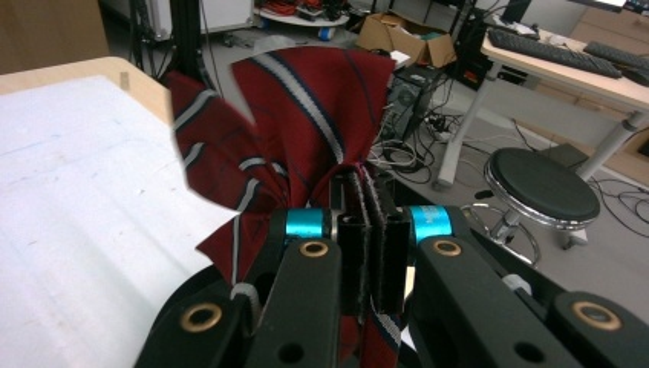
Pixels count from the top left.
Question: Give me the depth of the red striped cloth at [306, 115].
Answer: Somewhere near 0.11m.

